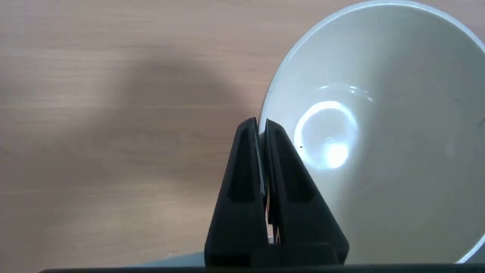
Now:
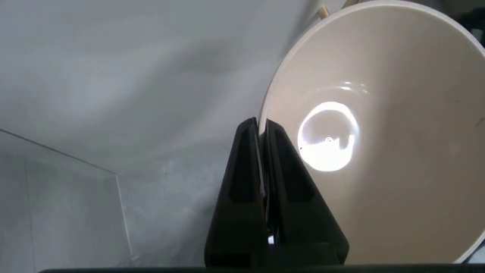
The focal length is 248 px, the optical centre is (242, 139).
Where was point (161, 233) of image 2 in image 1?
out of view
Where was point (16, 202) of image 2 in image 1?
out of view
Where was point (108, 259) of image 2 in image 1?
out of view
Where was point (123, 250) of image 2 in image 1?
out of view
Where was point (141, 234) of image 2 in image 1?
out of view
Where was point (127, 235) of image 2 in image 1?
out of view
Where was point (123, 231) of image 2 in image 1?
out of view
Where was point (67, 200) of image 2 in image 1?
out of view
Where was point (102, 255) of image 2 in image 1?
out of view
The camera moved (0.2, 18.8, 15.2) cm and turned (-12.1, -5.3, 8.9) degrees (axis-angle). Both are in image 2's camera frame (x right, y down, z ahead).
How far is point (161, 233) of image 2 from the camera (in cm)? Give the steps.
Same point in image 1: out of view, so can't triangulate
Depth: about 66.3 cm
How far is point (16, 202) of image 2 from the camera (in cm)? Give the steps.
Same point in image 1: out of view, so can't triangulate
Depth: about 32.0 cm
